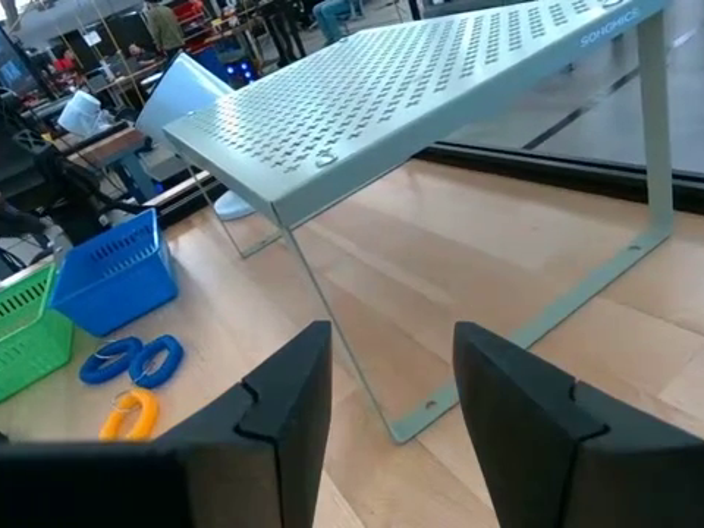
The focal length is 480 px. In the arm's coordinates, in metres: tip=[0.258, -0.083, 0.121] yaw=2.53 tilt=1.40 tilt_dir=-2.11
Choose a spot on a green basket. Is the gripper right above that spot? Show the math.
Green basket: at (6, 343)
Going straight down, the gripper lands: below the image
Gap right in the image ≈ -0.371 m
Gap up in the image ≈ 0.233 m
Image right, in the arm's axes = (cos(yaw), sin(yaw)) = (cos(2.53), sin(2.53)) = (-0.819, 0.574)
Image up, in the arm's axes = (-sin(yaw), cos(yaw)) = (-0.574, -0.819)
Move = gap right × image right + gap up × image up = -0.371 × (-0.819, 0.574) + 0.233 × (-0.574, -0.819) = (0.170, -0.404) m
Goal = tip + move = (0.258, -0.083) + (0.170, -0.404) = (0.428, -0.487) m
Distance to move = √(0.170² + (-0.404)²) = 0.438 m
Lined up (within 0.02 m)? 0.438 ≥ 0.02, so no
